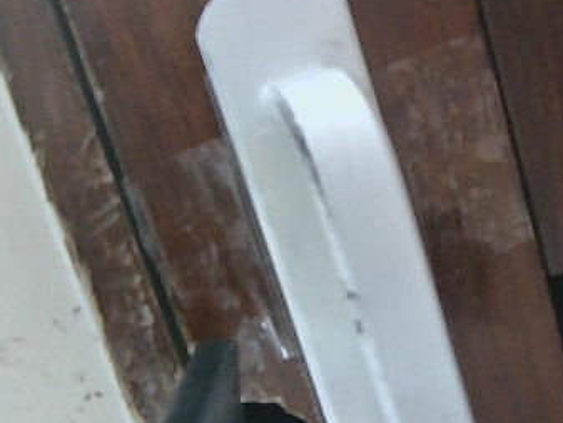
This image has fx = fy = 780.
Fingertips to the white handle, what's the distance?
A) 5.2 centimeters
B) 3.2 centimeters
B) 3.2 centimeters

